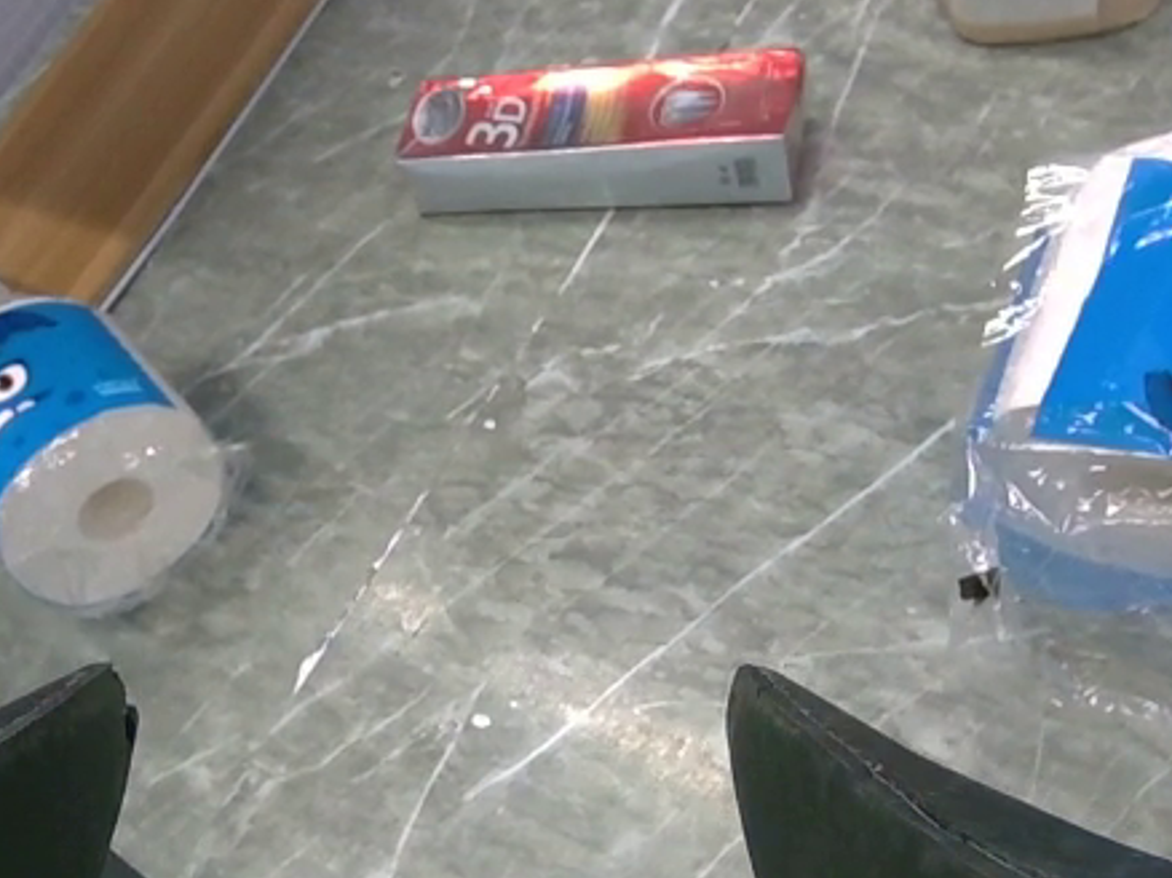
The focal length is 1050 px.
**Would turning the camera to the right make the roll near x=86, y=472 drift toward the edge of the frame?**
yes

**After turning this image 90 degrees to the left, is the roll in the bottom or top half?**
bottom

